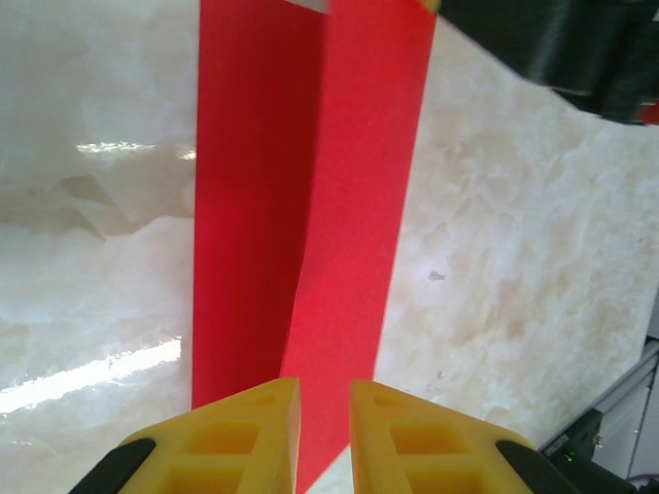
Is the surface at (x=564, y=25) further away from the camera than the surface at (x=178, y=295)?
No
the surface at (x=34, y=333) or the surface at (x=274, y=263) nearer to camera
The surface at (x=34, y=333)
What's the straight distance from the surface at (x=34, y=333) over to the surface at (x=564, y=25), in centimetres? Round it.
17 cm
Please determine how far apart the surface at (x=87, y=394) and the surface at (x=178, y=295) are. (Unit: centimetres) Round it.
4 cm
Camera-to-surface at (x=87, y=394) range, in centimetres? Round it.
14 cm
